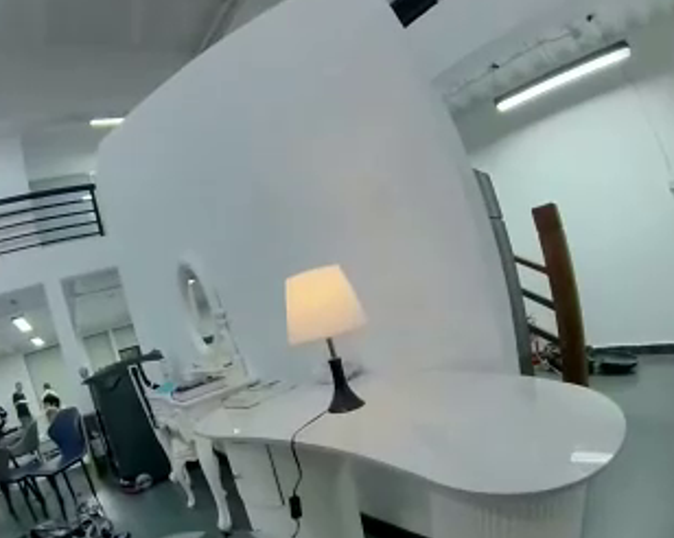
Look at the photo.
Hey, which is nearer the camera, the surface at <500, 512> or the surface at <331, 512>? Reply in plain English.
Pretty sure it's the surface at <500, 512>.
Give a pixel on a lamp, and its distance along the optical axis in m.
<327, 309>, 0.8 m
